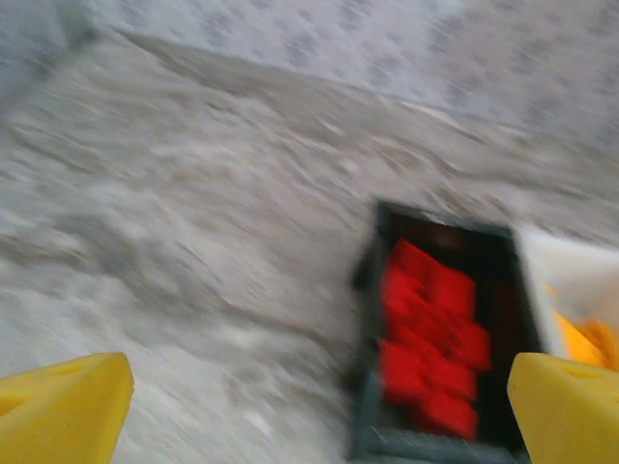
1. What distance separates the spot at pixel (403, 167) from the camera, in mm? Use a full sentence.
The spot at pixel (403, 167) has a depth from the camera of 455 mm.
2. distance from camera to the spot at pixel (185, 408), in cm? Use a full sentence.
Seen from the camera, the spot at pixel (185, 408) lies at a depth of 26 cm.
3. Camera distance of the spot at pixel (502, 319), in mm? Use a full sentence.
Seen from the camera, the spot at pixel (502, 319) lies at a depth of 284 mm.
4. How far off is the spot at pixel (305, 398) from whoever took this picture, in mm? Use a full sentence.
Relative to the camera, the spot at pixel (305, 398) sits at a depth of 276 mm.
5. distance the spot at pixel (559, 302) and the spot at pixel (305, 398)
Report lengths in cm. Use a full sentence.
The spot at pixel (559, 302) and the spot at pixel (305, 398) sit about 26 cm from each other.
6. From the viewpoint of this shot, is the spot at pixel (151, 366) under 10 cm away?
No.
